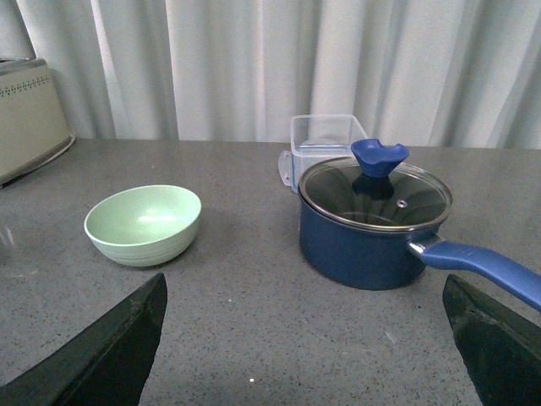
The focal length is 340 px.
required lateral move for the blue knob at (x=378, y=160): right
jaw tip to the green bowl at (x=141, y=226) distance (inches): 16
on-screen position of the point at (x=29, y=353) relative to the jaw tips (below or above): below
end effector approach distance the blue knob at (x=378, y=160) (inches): 10
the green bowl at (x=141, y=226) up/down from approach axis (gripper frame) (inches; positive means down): 7
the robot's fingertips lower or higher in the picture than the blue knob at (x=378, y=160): lower
